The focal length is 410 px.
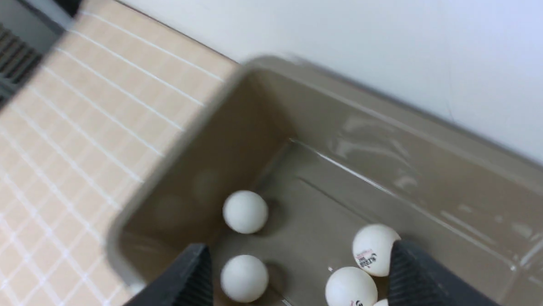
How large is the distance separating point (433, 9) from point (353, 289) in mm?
203

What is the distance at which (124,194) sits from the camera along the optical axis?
0.499 metres

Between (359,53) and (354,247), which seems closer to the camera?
(359,53)

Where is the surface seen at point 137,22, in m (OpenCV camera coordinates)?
(-0.208, -0.203, 0.664)

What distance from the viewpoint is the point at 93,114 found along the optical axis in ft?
1.958

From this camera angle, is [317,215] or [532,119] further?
[317,215]

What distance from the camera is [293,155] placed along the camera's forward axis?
0.430m

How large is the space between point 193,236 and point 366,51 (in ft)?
0.788

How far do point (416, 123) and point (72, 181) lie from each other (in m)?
0.445

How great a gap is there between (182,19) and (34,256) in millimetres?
347

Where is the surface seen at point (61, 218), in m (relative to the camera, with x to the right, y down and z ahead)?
(-0.258, 0.081, 0.522)

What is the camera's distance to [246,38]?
1.434 feet

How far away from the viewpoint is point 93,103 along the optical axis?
23.97 inches

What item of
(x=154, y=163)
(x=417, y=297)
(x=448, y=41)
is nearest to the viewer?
(x=417, y=297)

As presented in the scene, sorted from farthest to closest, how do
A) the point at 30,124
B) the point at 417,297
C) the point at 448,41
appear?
1. the point at 30,124
2. the point at 448,41
3. the point at 417,297

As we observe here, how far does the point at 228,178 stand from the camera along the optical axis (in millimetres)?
410

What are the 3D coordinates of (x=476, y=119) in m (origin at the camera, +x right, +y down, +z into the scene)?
(0.130, -0.021, 0.260)

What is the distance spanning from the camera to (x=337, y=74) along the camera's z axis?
35.4cm

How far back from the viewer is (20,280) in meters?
0.501

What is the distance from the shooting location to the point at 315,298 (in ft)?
1.155

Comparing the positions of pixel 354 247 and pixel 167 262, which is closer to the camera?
pixel 354 247

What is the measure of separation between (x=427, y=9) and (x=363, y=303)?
0.681 feet

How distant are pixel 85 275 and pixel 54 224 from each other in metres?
0.096
